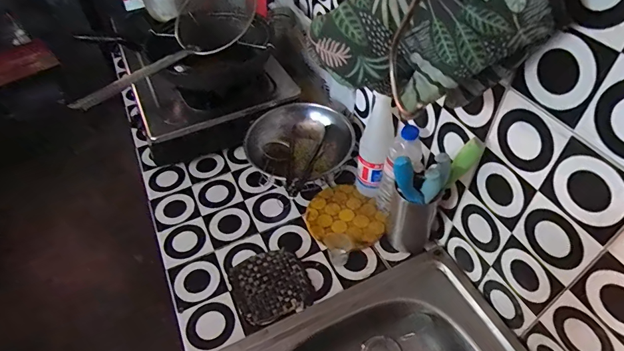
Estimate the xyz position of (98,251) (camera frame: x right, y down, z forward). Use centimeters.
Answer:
(-92.6, 33.1, 171.7)

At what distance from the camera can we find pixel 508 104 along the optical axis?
20.63 inches

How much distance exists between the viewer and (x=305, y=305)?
2.357ft

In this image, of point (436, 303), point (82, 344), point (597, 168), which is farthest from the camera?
point (82, 344)

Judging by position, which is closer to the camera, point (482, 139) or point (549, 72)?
point (549, 72)

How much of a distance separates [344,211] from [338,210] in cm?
1.3

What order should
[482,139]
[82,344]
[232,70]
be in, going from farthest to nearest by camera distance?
1. [82,344]
2. [232,70]
3. [482,139]

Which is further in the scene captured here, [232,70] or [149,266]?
[149,266]

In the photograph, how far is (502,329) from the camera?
0.672m

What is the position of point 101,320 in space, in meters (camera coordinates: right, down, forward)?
(-0.852, 0.588, 1.600)

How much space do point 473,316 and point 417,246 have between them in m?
0.157

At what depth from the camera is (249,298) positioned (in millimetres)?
736

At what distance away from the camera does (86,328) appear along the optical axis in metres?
1.585

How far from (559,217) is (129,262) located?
1.622 meters

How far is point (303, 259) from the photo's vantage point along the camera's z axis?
0.792 metres

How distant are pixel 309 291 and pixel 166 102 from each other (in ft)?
1.916

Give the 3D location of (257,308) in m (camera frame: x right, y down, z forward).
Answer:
(-0.100, 0.244, 0.722)

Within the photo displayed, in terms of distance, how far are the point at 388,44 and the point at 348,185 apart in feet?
1.602

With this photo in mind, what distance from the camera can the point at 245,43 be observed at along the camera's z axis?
0.878 m

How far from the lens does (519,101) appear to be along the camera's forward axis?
509mm

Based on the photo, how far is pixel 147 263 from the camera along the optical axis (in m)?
1.667

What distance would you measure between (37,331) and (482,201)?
5.739ft

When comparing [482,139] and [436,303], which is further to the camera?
[436,303]
